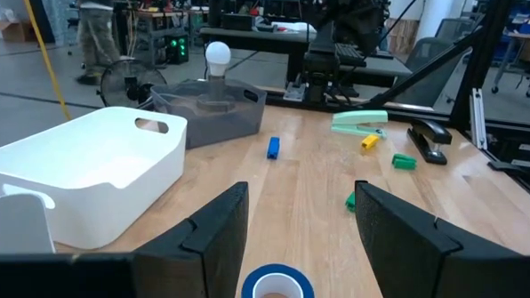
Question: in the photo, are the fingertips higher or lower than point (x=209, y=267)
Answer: higher

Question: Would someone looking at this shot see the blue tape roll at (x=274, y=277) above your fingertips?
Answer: no

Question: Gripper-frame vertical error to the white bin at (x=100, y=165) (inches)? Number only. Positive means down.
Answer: 4.8

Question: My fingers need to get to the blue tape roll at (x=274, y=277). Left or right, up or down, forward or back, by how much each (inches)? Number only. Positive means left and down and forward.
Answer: [0.4, 5.6, 3.9]

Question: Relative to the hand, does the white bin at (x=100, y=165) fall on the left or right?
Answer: left

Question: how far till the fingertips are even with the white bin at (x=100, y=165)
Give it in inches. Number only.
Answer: 11.1

